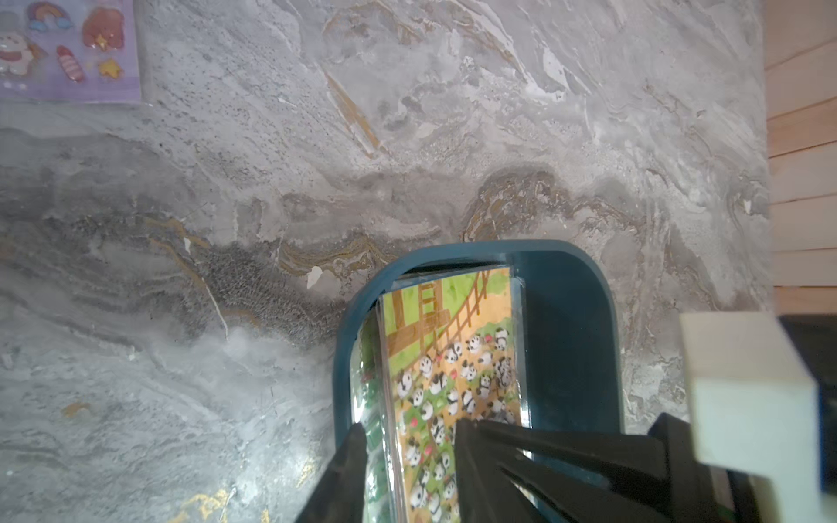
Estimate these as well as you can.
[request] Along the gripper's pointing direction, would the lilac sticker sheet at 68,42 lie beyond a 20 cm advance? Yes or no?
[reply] No
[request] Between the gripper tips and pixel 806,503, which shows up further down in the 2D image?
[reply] Pixel 806,503
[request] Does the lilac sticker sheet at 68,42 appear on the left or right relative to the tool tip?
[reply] Left
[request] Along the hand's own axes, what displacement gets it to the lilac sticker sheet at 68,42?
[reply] 15.1 cm left, then 11.3 cm up, then 9.5 cm forward
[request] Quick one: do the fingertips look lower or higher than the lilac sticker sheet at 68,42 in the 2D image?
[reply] Lower
